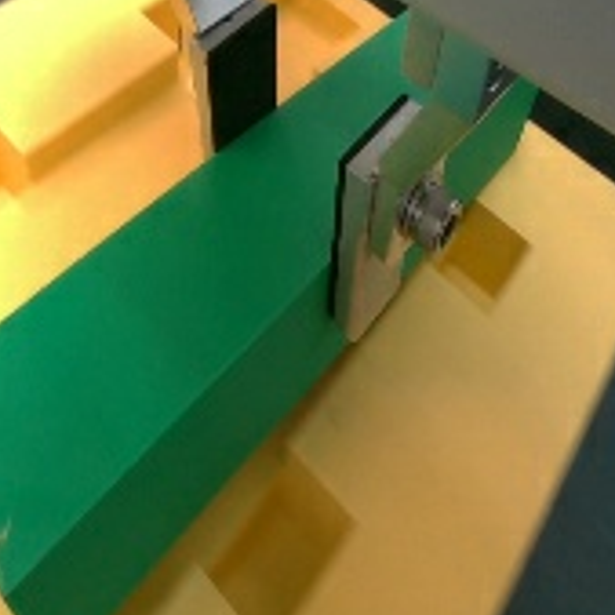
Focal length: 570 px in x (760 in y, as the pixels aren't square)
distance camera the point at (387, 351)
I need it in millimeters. The distance from the camera to the point at (387, 351) is 167 mm.
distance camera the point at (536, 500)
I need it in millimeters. The distance from the camera to the point at (536, 500) is 151 mm.
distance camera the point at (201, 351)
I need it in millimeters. The distance from the camera to the point at (201, 351) is 108 mm.
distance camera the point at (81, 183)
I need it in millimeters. The distance from the camera to the point at (81, 183) is 192 mm.
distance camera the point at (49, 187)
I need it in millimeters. The distance from the camera to the point at (49, 187) is 188 mm.
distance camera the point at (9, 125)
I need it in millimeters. The distance from the camera to the point at (9, 125) is 185 mm.
